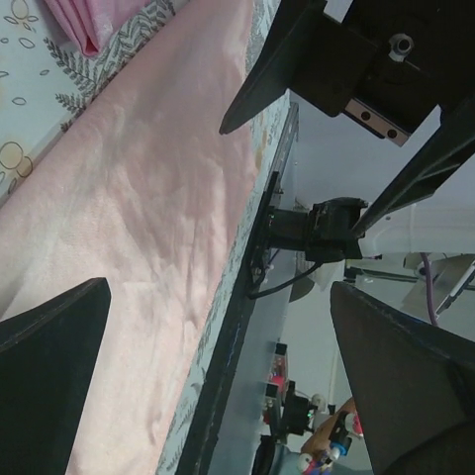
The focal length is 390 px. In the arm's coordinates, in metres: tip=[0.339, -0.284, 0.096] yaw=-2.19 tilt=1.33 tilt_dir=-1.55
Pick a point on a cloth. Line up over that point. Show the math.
Cloth: pixel (136, 200)
Spot straight below the gripper: (55, 267)
Gap right in the picture ≈ 0.071 m
Gap up in the picture ≈ 0.020 m
Picture right, in the arm's axes = (cos(yaw), sin(yaw)) = (cos(-2.19), sin(-2.19)) = (-0.580, -0.814)
Picture up, in the arm's axes = (-sin(yaw), cos(yaw)) = (0.814, -0.580)
Move = gap right · picture right + gap up · picture up = 0.071 · (-0.580, -0.814) + 0.020 · (0.814, -0.580) = (-0.025, -0.069) m
Goal = tip + move = (0.339, -0.284) + (-0.025, -0.069) = (0.314, -0.353) m
Length of the move = √((-0.025)² + (-0.069)²) = 0.073 m
Lined up to begin with (within 0.02 m)? 0.073 ≥ 0.02, so no
